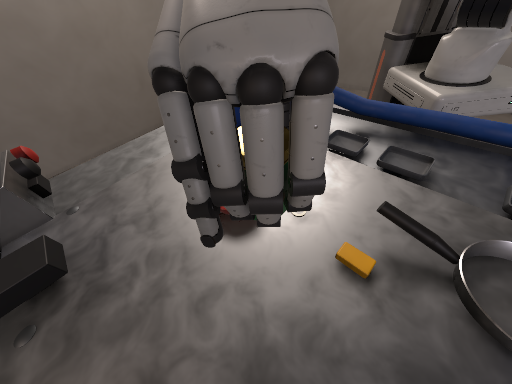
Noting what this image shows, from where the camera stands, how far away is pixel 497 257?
0.275m

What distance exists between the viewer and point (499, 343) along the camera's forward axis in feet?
0.706

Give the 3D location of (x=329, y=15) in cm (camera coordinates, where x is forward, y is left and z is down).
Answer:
(9.2, -3.6, -8.7)

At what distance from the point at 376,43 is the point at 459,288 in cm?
311.0

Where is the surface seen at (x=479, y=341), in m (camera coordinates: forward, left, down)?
(0.218, -0.262, 0.175)

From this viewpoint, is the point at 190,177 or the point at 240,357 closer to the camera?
the point at 190,177

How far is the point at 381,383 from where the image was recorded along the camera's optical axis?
0.675ft

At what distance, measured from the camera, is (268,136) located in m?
0.101

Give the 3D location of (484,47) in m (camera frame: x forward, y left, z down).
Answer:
(0.476, -0.584, -0.369)

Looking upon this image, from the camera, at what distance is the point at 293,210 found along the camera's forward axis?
0.163 m

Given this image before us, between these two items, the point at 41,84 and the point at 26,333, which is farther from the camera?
the point at 41,84

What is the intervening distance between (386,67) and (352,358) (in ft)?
3.067

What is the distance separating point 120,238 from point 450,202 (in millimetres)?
648

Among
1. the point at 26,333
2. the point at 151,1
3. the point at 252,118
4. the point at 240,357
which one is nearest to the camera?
the point at 252,118

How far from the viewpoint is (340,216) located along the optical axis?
1.165ft

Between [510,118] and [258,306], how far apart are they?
10.241 feet

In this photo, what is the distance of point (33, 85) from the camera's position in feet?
5.875

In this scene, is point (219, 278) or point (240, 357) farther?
point (219, 278)

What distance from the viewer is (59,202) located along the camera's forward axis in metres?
0.503

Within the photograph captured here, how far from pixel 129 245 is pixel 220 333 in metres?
0.250

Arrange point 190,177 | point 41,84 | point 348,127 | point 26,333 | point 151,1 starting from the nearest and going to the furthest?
point 190,177
point 26,333
point 348,127
point 41,84
point 151,1

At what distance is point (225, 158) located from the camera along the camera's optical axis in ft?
0.366

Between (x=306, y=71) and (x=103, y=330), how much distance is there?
1.335 feet
